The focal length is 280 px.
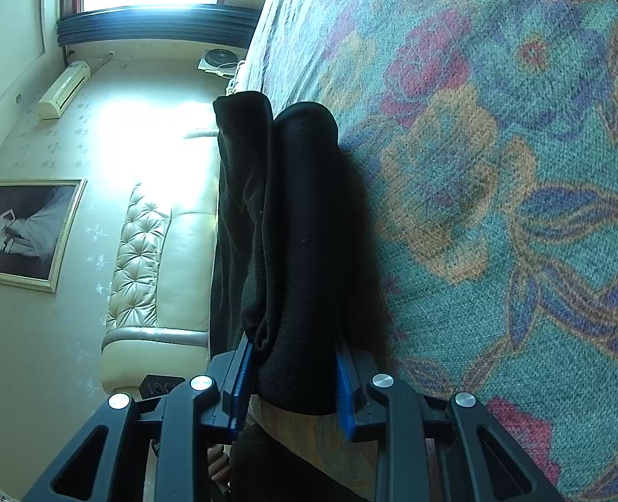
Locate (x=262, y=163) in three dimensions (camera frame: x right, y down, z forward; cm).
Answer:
(-2.5, -4.8, 14.4)

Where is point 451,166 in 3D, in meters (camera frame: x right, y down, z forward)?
(0.054, -0.032, 0.091)

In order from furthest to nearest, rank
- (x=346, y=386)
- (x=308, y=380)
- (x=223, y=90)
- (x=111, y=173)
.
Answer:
(x=223, y=90) → (x=111, y=173) → (x=308, y=380) → (x=346, y=386)

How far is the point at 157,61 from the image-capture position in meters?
2.317

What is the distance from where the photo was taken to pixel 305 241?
11.8 cm

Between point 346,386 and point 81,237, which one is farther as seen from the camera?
point 81,237

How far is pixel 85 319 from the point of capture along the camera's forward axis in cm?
123.4

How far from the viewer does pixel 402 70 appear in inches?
4.54

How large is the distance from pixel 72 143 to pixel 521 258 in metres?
2.787

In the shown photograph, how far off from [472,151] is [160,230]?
1.544 meters

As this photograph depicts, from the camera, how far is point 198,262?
1.306m

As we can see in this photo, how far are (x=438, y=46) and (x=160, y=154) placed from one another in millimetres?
1903

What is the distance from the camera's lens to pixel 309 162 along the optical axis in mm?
126

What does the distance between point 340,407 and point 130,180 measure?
2.135 m

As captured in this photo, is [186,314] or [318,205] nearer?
[318,205]

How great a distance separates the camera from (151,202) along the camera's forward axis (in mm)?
1426

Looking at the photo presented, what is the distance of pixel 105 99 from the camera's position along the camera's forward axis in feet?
6.207

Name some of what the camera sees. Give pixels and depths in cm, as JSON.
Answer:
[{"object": "cream tufted headboard", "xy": [158, 266], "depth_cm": 126.3}, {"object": "pants", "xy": [297, 239], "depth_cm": 12.0}]
